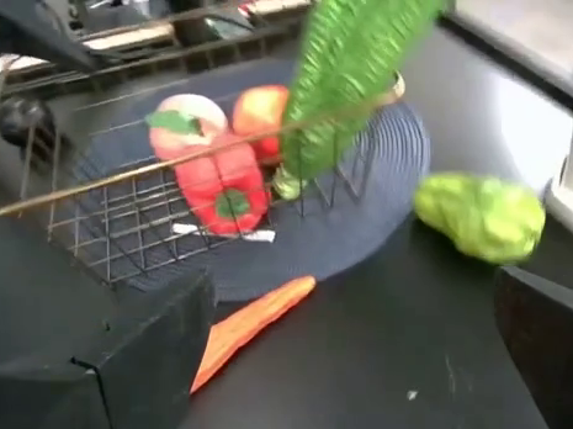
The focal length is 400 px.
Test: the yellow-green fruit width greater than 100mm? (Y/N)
N
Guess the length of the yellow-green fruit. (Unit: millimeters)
98
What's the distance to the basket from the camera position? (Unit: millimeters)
394
